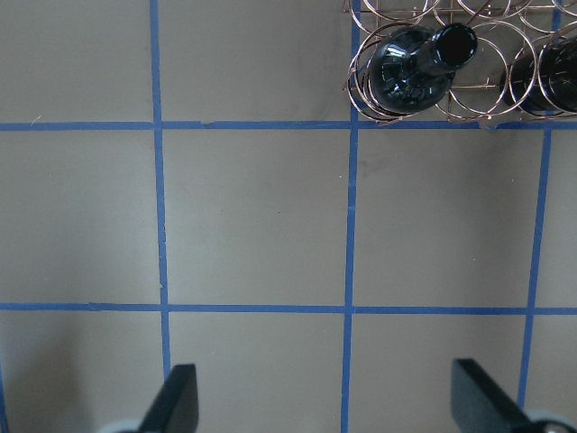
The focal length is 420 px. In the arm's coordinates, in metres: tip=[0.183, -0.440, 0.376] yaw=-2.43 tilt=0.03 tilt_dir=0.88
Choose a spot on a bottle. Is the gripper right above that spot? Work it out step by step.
Bottle: at (411, 67)
Spot straight below the gripper: (310, 232)
Error right in the picture ≈ 0.076 m
Error up in the picture ≈ 0.155 m
Picture right, in the arm's axes = (cos(yaw), sin(yaw)) = (cos(-2.43), sin(-2.43)) = (-0.757, -0.653)
Picture up, in the arm's axes = (-sin(yaw), cos(yaw)) = (0.653, -0.757)
Move = error right × picture right + error up × picture up = 0.076 × (-0.757, -0.653) + 0.155 × (0.653, -0.757) = (0.044, -0.167) m
New position = tip + move = (0.183, -0.440) + (0.044, -0.167) = (0.227, -0.607) m
Distance to move = √(0.044² + (-0.167)²) = 0.173 m
Lined up (within 0.02 m)? 0.173 ≥ 0.02, so no
